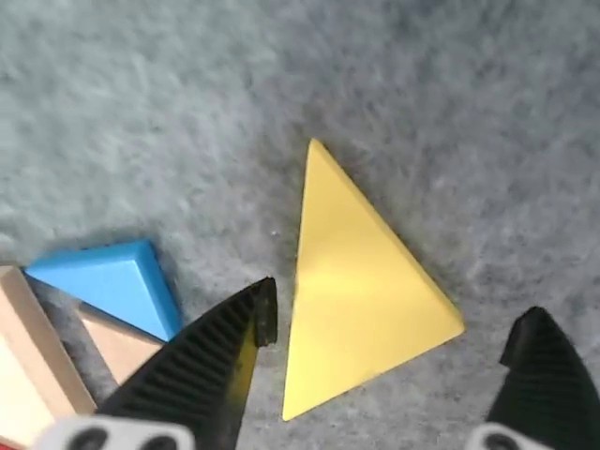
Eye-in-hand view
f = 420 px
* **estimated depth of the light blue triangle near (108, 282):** 121mm
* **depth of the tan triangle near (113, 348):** 132mm
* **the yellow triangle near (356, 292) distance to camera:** 119mm
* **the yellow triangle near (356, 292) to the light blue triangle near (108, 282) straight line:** 71mm
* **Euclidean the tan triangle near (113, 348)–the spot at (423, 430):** 112mm
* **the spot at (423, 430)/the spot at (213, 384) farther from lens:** the spot at (423, 430)
